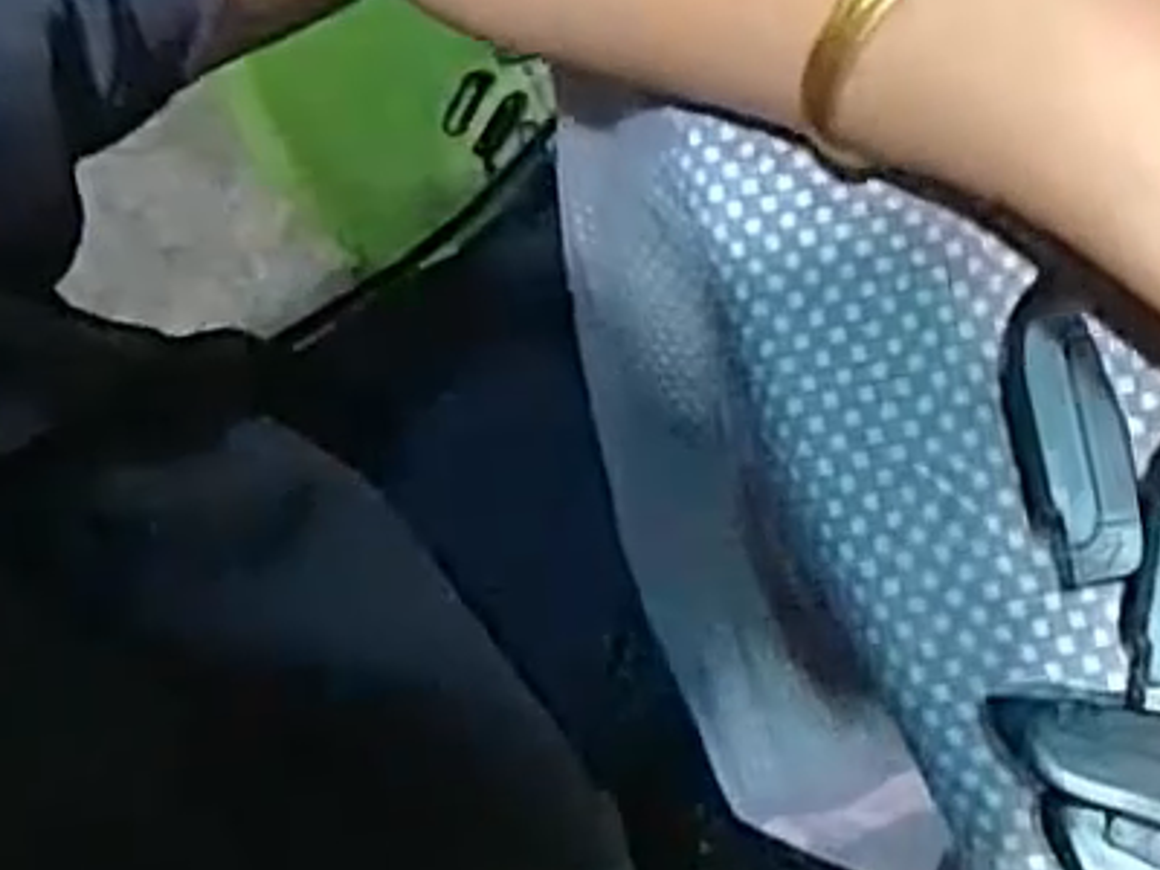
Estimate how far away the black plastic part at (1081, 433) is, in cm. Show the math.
Endpoints: (1037, 281), (1109, 584)
Real span: about 5.6 cm
Span in pixels = sqrt((1109 - 1037)^2 + (584 - 281)^2) = 311 px
Focal length: about 1670 px
Distance = focal length * real span / span in pixels = 1670 * 5.6 / 311 = 30.1 cm
